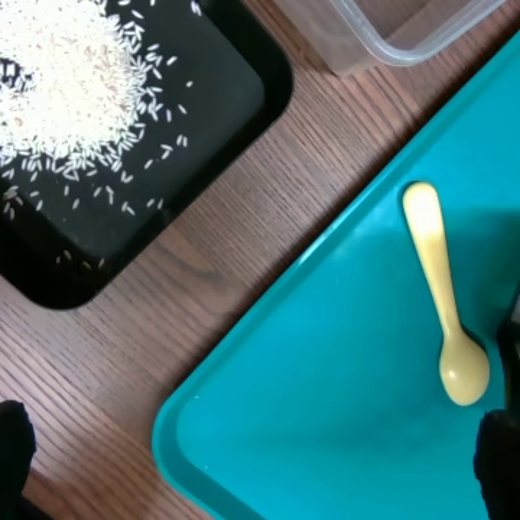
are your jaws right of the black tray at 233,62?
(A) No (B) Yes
B
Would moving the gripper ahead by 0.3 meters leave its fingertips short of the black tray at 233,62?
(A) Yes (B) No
B
